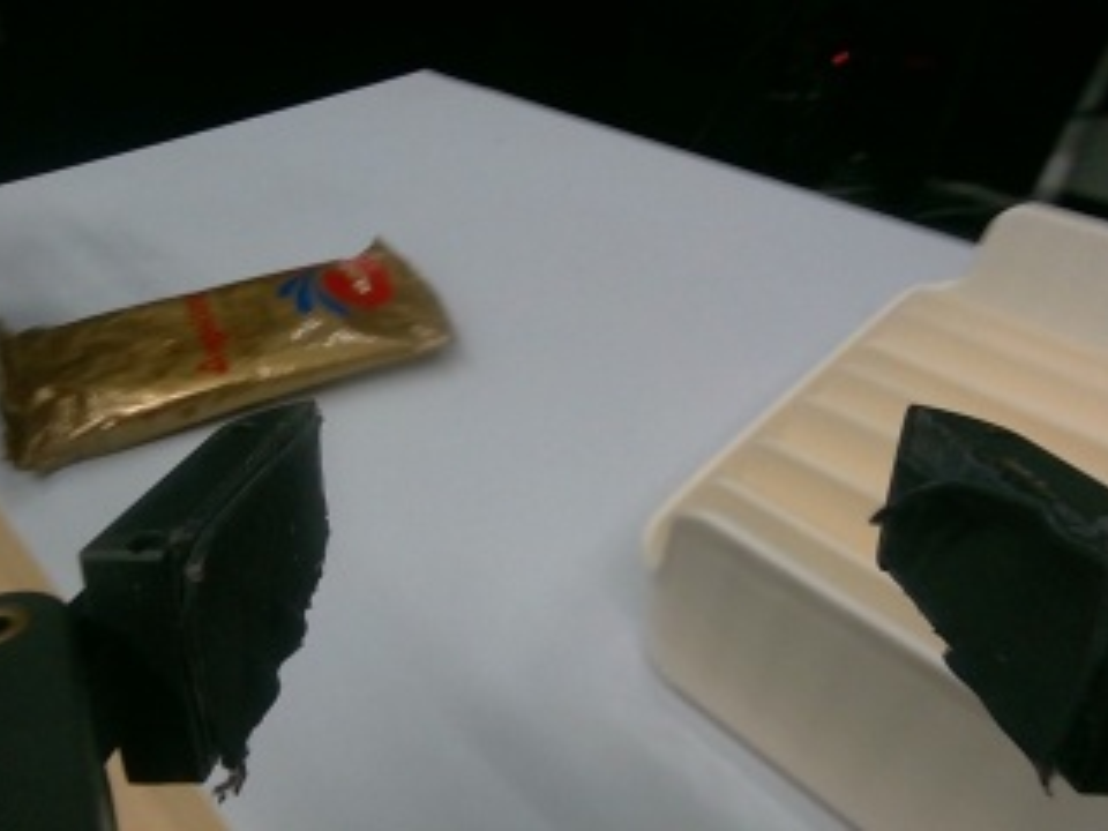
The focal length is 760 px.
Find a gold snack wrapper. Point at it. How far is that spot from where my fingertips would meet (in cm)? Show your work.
Where the fingertips would meet: pixel (588, 458), depth: about 11.2 cm
Gold snack wrapper: pixel (119, 375), depth: about 31.9 cm
Ahead = object depth - fingertip depth = 31.9 - 11.2 = 20.7 cm
Right of the fingertips: about -18.3 cm
Down from the fingertips: about -2.3 cm
Total distance = sqrt(ahead^2 + right^2 + down^2) = sqrt(20.7^2 + (-18.3)^2 + (-2.3)^2) = 27.7 cm
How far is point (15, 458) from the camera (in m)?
0.301
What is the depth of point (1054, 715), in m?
0.068
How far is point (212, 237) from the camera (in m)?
0.465
